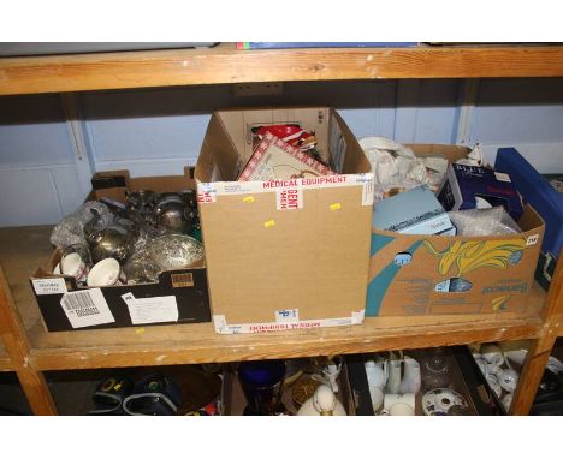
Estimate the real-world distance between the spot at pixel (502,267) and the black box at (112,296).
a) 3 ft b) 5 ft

a

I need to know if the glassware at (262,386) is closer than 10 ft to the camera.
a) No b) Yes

b

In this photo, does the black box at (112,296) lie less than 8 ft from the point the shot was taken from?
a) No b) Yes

b

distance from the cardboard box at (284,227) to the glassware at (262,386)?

2 ft.

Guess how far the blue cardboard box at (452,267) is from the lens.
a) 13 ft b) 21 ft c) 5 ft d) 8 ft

c

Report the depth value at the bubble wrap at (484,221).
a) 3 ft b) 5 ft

b

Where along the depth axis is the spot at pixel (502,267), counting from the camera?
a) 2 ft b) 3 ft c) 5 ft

c

